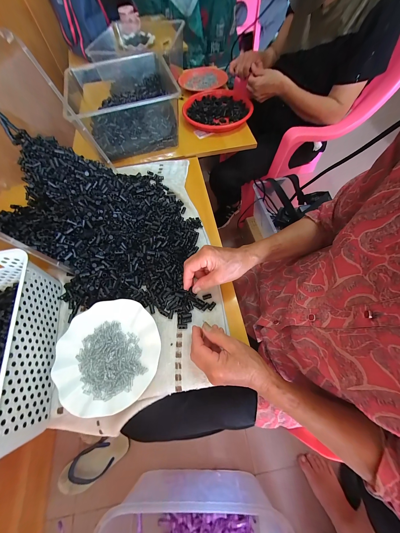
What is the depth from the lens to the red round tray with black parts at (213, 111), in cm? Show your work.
Opposite edges: (183, 117), (253, 105)
Actual size across the view: about 25.9 cm
Size in pixels = sqrt((253 - 183)^2 + (117 - 105)^2) = 71 px
Focal length: about 190 px
Depth = focal length * actual size / size in pixels = 190 * 25.9 / 71 = 69.3 cm
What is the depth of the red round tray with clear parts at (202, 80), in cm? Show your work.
Opposite edges: (178, 83), (227, 74)
Actual size across the view: about 22.0 cm
Size in pixels = sqrt((227 - 178)^2 + (83 - 74)^2) = 50 px
Depth = focal length * actual size / size in pixels = 190 * 22.0 / 50 = 83.6 cm
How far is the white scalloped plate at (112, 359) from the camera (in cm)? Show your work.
Opposite edges: (105, 301), (105, 416)
Actual size across the view: about 21.3 cm
Size in pixels = 416 - 301 = 115 px
Depth = focal length * actual size / size in pixels = 190 * 21.3 / 115 = 35.2 cm
